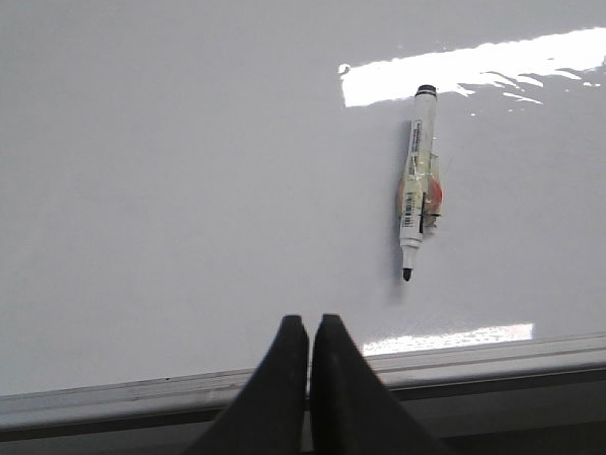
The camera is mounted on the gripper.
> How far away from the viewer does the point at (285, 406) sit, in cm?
7.7 cm
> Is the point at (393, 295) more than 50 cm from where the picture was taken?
no
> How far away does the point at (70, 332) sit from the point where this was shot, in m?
0.331 m
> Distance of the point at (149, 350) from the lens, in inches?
12.8 in
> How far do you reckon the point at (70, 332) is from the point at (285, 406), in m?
0.296 m
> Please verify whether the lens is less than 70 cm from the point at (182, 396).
yes
